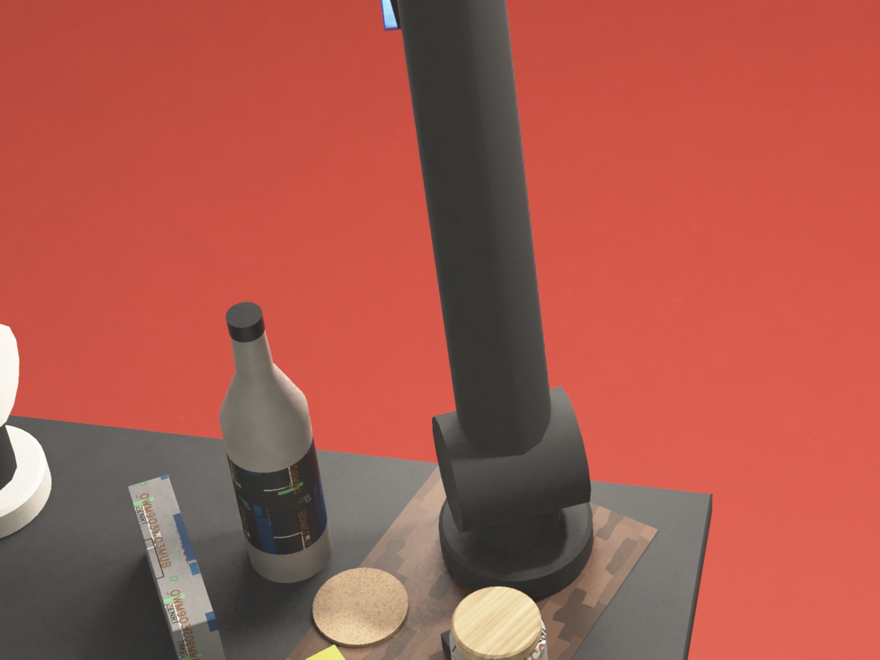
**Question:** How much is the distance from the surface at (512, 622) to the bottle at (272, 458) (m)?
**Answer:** 0.26

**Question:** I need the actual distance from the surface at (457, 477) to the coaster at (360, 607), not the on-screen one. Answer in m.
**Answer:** 0.18

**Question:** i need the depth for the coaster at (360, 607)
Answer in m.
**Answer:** 1.88

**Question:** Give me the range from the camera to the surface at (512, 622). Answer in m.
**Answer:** 1.67

